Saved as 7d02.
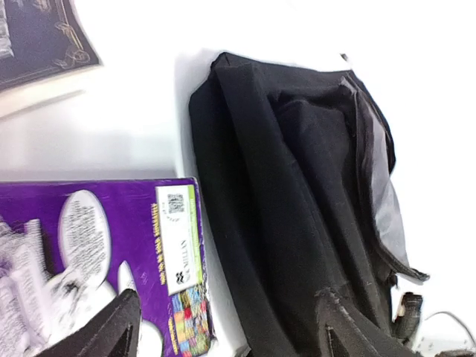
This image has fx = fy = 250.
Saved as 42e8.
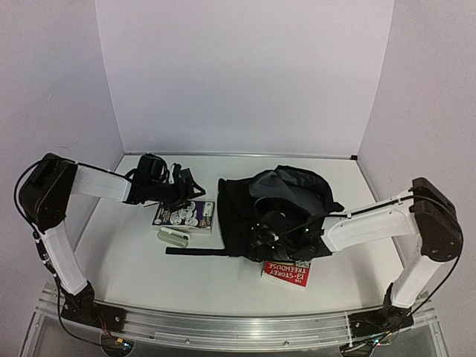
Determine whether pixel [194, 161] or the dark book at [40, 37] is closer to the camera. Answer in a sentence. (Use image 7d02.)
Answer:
Of pixel [194, 161] and the dark book at [40, 37], the shallower in depth is the dark book at [40, 37].
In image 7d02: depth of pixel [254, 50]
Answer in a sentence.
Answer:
Pixel [254, 50] sits 11.4 in from the camera.
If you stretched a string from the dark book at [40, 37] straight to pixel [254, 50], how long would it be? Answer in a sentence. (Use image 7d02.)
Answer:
The real-world distance between the dark book at [40, 37] and pixel [254, 50] is approximately 9.7 in.
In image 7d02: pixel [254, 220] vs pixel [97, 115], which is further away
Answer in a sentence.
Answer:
Between pixel [254, 220] and pixel [97, 115], the greater distance from the camera belongs to pixel [254, 220].
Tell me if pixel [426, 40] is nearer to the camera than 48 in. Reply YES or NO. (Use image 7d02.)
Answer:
YES.
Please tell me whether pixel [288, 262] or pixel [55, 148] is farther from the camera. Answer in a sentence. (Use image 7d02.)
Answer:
From the camera's viewpoint, the farther of pixel [288, 262] and pixel [55, 148] is pixel [288, 262].
